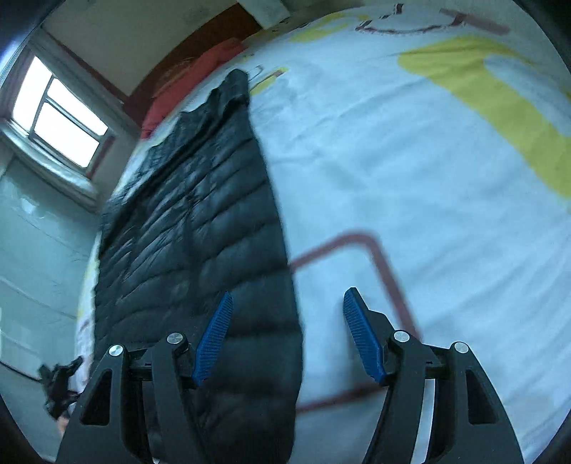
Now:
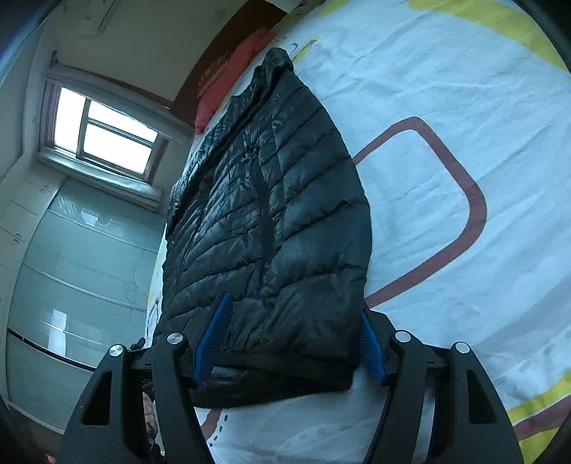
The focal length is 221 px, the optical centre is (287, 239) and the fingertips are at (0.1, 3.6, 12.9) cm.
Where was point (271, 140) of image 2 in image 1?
[207, 198]
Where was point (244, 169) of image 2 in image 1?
[177, 221]
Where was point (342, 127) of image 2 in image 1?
[286, 215]
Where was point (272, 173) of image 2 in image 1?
[206, 243]
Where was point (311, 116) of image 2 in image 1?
[253, 190]
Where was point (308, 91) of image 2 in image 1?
[257, 150]
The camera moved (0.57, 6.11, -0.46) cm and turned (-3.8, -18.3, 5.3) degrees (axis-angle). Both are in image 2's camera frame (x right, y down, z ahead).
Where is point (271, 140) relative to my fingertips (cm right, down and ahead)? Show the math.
Match in image 1: (207, 198)
Lens distortion: too large to triangulate
Depth by eye: about 24.0 cm
Right of the camera: about -2.0 cm
Down from the camera: about -11.5 cm
Offset = (right, down, depth) - fingertips = (-2.0, -11.5, 24.0) - (0.1, 3.6, 12.9) = (-2.1, -15.1, 11.1) cm
Would closing now pinch that exact spot? no
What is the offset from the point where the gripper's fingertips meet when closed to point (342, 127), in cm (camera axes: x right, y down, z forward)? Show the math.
Match in image 1: (286, 215)
Lens distortion: too large to triangulate
Depth by eye: about 16.7 cm
Right of the camera: about 4.6 cm
Down from the camera: about -9.5 cm
Offset = (right, down, depth) - fingertips = (4.6, -9.5, 16.7) - (0.1, 3.6, 12.9) = (4.5, -13.1, 3.8) cm
Would closing now pinch that exact spot? no
